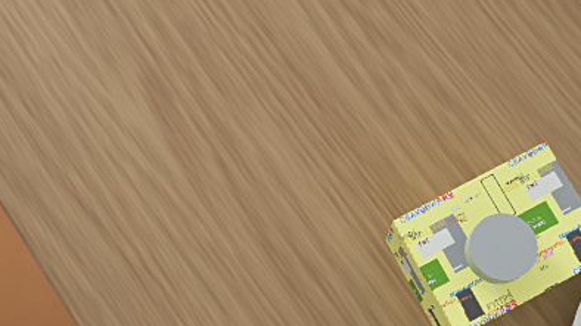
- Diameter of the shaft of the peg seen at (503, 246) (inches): 1.1
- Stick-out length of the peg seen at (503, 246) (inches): 0.4
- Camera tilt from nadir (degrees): 18
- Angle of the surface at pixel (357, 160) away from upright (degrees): 90
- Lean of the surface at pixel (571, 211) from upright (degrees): 90
